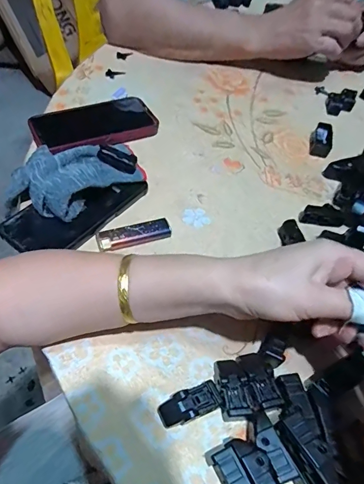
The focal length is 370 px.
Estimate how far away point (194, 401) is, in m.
0.291
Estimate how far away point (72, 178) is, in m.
0.387
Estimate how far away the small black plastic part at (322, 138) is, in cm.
49.5
